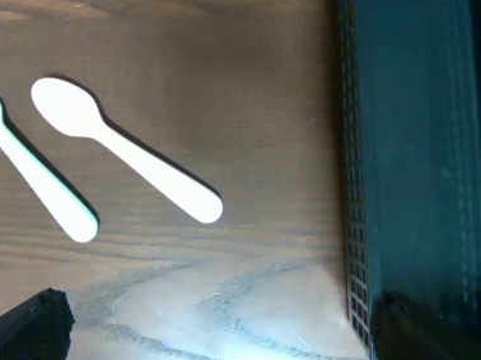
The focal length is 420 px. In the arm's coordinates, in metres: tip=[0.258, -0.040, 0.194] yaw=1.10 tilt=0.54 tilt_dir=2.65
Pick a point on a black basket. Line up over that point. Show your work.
Black basket: at (471, 126)
Spot straight below the gripper: (211, 237)
Gap right in the picture ≈ 0.188 m
Gap up in the picture ≈ 0.081 m
Picture right, in the arm's axes = (cos(yaw), sin(yaw)) = (cos(1.10), sin(1.10)) = (0.454, 0.891)
Picture up, in the arm's axes = (-sin(yaw), cos(yaw)) = (-0.891, 0.454)
Move = gap right · picture right + gap up · picture up = 0.188 · (0.454, 0.891) + 0.081 · (-0.891, 0.454) = (0.013, 0.204) m
New position = tip + move = (0.258, -0.040) + (0.013, 0.204) = (0.271, 0.164) m
Length of the move = √(0.013² + 0.204²) = 0.204 m
Lined up already (within 0.02 m)? 0.204 ≥ 0.02, so no
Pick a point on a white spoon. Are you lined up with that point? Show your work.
White spoon: at (131, 156)
Spot straight below the gripper: (211, 237)
Gap right in the picture ≈ -0.058 m
Gap up in the picture ≈ 0.057 m
Picture right, in the arm's axes = (cos(yaw), sin(yaw)) = (cos(1.10), sin(1.10)) = (0.454, 0.891)
Picture up, in the arm's axes = (-sin(yaw), cos(yaw)) = (-0.891, 0.454)
Move = gap right · picture right + gap up · picture up = -0.058 · (0.454, 0.891) + 0.057 · (-0.891, 0.454) = (-0.077, -0.026) m
New position = tip + move = (0.258, -0.040) + (-0.077, -0.026) = (0.181, -0.066) m
Length of the move = √((-0.077)² + (-0.026)²) = 0.081 m
Lined up (within 0.02 m)? 0.081 ≥ 0.02, so no
